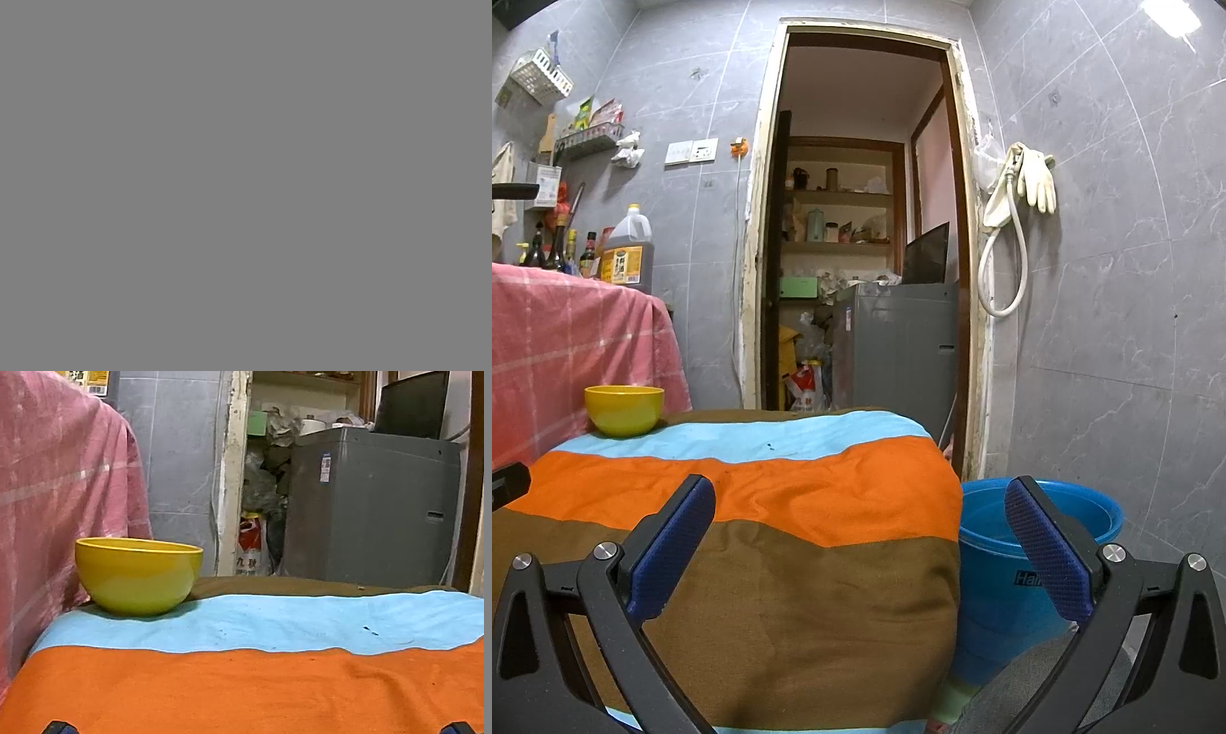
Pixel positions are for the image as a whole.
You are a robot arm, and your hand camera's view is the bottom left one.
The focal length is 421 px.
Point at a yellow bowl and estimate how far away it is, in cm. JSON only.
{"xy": [139, 576], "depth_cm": 38.0}
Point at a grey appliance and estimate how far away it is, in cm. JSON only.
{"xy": [373, 506], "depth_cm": 130.9}
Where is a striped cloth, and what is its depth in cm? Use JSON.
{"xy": [287, 712], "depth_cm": 25.3}
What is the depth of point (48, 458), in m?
0.332
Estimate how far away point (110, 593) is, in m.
0.386
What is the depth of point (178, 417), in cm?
81.9
